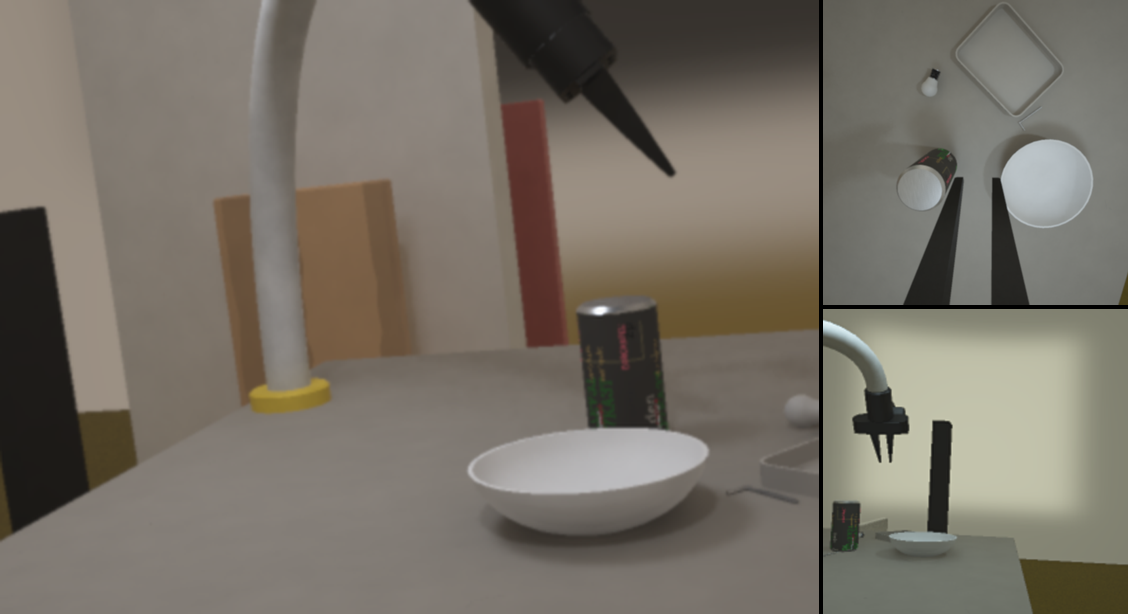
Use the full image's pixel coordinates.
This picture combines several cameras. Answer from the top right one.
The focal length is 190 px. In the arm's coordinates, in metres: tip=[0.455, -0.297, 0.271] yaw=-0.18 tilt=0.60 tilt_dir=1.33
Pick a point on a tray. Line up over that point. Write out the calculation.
Tray: pixel (1009, 59)
Going straight down, the gripper lands at: (981, 137)
Gap right in the picture ≈ 0.050 m
Gap up in the picture ≈ 0.141 m
Picture right, in the arm's axes = (cos(yaw), sin(yaw)) = (cos(-0.18), sin(-0.18)) = (0.984, -0.179)
Picture up, in the arm's axes = (-sin(yaw), cos(yaw)) = (0.179, 0.984)
Move = gap right × picture right + gap up × picture up = 0.050 × (0.984, -0.179) + 0.141 × (0.179, 0.984) = (0.074, 0.130) m
Target = tip + move = (0.455, -0.297) + (0.074, 0.130) = (0.529, -0.167) m
Distance to move = √(0.074² + 0.130²) = 0.150 m
Lined up to begin with (within 0.02 m)? 0.150 ≥ 0.02, so no
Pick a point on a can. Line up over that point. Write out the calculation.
Can: pixel (927, 180)
Going straight down, the gripper lands at: (981, 137)
Gap right in the picture ≈ -0.069 m
Gap up in the picture ≈ -0.040 m
Picture right, in the arm's axes = (cos(yaw), sin(yaw)) = (cos(-0.18), sin(-0.18)) = (0.984, -0.179)
Picture up, in the arm's axes = (-sin(yaw), cos(yaw)) = (0.179, 0.984)
Move = gap right × picture right + gap up × picture up = -0.069 × (0.984, -0.179) + (-0.040) × (0.179, 0.984) = (-0.075, -0.027) m
Target = tip + move = (0.455, -0.297) + (-0.075, -0.027) = (0.380, -0.324) m
Distance to move = √((-0.075)² + (-0.027)²) = 0.080 m
Lined up to begin with (within 0.02 m)? 0.080 ≥ 0.02, so no
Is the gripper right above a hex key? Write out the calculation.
Hex key: pixel (1027, 117)
Going straight down, the gripper lands at: (981, 137)
Gap right in the picture ≈ 0.088 m
Gap up in the picture ≈ 0.040 m
Picture right, in the arm's axes = (cos(yaw), sin(yaw)) = (cos(-0.18), sin(-0.18)) = (0.984, -0.179)
Picture up, in the arm's axes = (-sin(yaw), cos(yaw)) = (0.179, 0.984)
Move = gap right × picture right + gap up × picture up = 0.088 × (0.984, -0.179) + 0.040 × (0.179, 0.984) = (0.094, 0.024) m
Target = tip + move = (0.455, -0.297) + (0.094, 0.024) = (0.549, -0.273) m
Distance to move = √(0.094² + 0.024²) = 0.097 m
Lined up (within 0.02 m)? 0.097 ≥ 0.02, so no
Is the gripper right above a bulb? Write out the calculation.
Bulb: pixel (931, 83)
Going straight down, the gripper lands at: (981, 137)
Gap right in the picture ≈ -0.085 m
Gap up in the picture ≈ 0.095 m
Picture right, in the arm's axes = (cos(yaw), sin(yaw)) = (cos(-0.18), sin(-0.18)) = (0.984, -0.179)
Picture up, in the arm's axes = (-sin(yaw), cos(yaw)) = (0.179, 0.984)
Move = gap right × picture right + gap up × picture up = -0.085 × (0.984, -0.179) + 0.095 × (0.179, 0.984) = (-0.067, 0.109) m
Target = tip + move = (0.455, -0.297) + (-0.067, 0.109) = (0.388, -0.188) m
Distance to move = √((-0.067)² + 0.109²) = 0.128 m
Lined up (within 0.02 m)? 0.128 ≥ 0.02, so no
